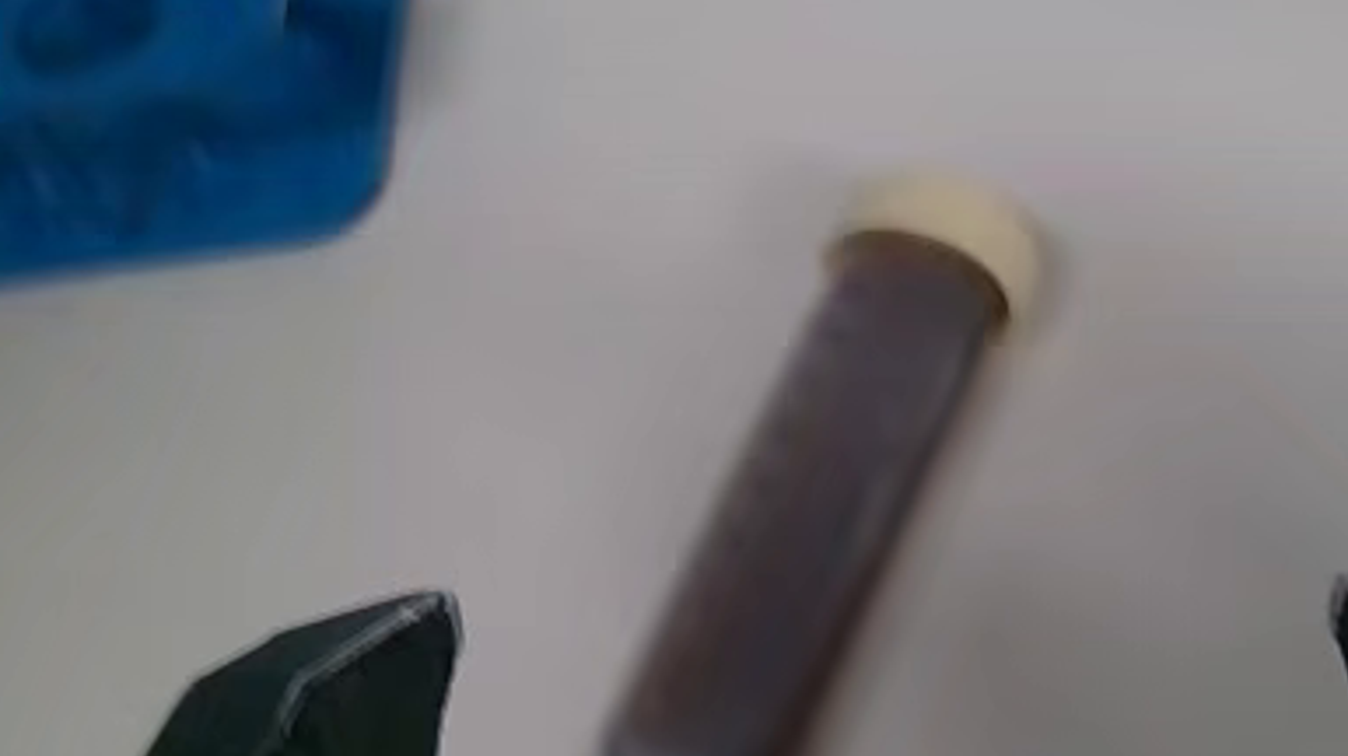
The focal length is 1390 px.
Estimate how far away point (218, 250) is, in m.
0.272
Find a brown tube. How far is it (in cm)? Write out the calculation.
Location: (810, 516)
Edge pixels: (722, 491), (889, 573)
Apparent span = sqrt((889 - 722)^2 + (573 - 491)^2) = 186 px
Physical span ≈ 2.8 cm
Distance = focal length * physical span / apparent span = 1390 * 2.8 / 186 = 20.9 cm
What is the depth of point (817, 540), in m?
0.195
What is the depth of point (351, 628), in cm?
8.7
